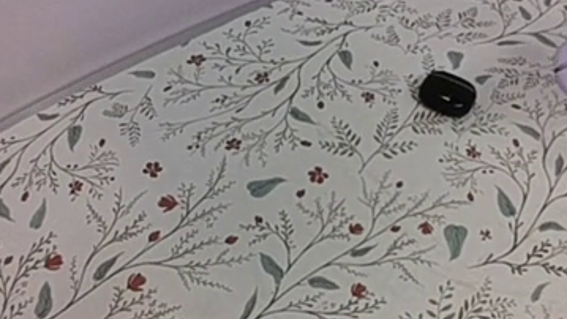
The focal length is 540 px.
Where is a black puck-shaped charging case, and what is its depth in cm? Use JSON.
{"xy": [446, 95], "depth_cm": 49.5}
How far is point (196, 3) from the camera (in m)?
0.584
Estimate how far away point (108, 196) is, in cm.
42.6
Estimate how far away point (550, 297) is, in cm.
38.1
